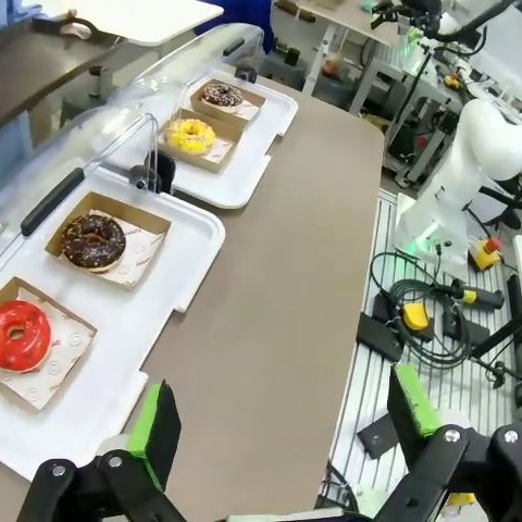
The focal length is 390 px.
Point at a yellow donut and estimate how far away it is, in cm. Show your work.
Location: (194, 136)
Edges: (166, 137), (214, 137)
Apparent size = 214 − 166 = 48 px
Real size ≈ 9.2 cm
Distance from the camera = focal length × real size / apparent size = 390 × 9.2 / 48 = 74.7 cm
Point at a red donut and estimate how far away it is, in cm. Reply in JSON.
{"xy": [16, 328], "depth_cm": 42.6}
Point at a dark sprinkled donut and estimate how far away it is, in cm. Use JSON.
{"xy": [222, 95], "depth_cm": 82.1}
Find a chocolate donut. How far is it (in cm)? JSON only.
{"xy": [94, 241], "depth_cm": 52.1}
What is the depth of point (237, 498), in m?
0.403
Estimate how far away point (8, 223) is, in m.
0.323
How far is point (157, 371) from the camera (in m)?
0.472
